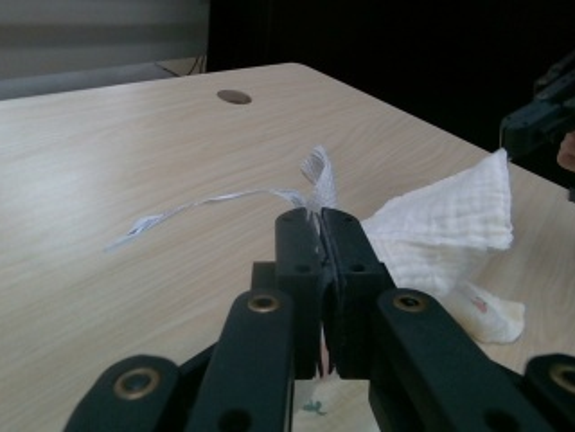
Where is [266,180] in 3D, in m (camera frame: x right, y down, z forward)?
(-0.021, -0.035, 0.389)

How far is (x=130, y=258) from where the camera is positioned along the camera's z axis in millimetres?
270

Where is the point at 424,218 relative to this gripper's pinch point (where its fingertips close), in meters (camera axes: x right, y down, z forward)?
(0.056, -0.005, 0.068)

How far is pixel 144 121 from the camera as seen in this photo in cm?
42.7

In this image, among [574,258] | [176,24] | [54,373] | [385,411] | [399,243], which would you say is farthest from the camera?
[176,24]

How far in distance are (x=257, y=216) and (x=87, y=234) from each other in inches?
5.34

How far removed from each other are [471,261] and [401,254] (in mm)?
34

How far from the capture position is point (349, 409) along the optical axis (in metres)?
0.220

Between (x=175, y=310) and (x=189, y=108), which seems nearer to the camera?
(x=175, y=310)

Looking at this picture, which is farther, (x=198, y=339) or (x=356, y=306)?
(x=198, y=339)

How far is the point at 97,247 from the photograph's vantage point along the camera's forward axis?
270 millimetres

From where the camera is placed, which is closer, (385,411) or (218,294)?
(385,411)

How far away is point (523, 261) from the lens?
15.02 inches

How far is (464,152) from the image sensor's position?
575mm

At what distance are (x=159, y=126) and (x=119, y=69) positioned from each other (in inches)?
54.14

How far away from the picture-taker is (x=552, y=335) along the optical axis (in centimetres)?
30.9

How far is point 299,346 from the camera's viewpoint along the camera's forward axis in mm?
79

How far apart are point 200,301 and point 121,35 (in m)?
1.565

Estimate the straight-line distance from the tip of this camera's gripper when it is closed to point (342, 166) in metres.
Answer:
0.349

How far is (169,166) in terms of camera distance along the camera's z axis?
37.0 centimetres

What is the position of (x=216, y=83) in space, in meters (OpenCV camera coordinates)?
(-0.104, -0.192, 0.562)

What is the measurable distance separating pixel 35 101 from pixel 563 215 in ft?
2.059

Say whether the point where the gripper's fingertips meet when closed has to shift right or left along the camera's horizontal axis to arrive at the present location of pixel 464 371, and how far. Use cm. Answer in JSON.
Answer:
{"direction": "right", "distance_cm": 1.8}

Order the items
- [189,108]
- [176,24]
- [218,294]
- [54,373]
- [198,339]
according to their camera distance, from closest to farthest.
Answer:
[54,373] → [198,339] → [218,294] → [189,108] → [176,24]

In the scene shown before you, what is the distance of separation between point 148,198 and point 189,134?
0.428 feet

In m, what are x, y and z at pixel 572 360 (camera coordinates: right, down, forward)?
(0.042, 0.021, 0.058)

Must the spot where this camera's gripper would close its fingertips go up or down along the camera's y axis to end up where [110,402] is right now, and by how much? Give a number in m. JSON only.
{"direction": "down", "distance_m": 0.019}
